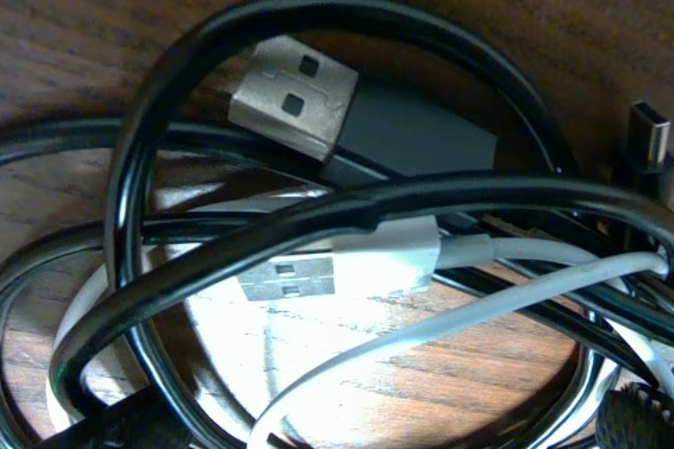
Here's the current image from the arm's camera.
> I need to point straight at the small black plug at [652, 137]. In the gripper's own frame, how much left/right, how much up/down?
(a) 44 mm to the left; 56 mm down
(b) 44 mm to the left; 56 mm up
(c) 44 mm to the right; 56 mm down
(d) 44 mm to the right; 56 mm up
d
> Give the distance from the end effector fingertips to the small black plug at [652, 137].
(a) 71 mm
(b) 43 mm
a
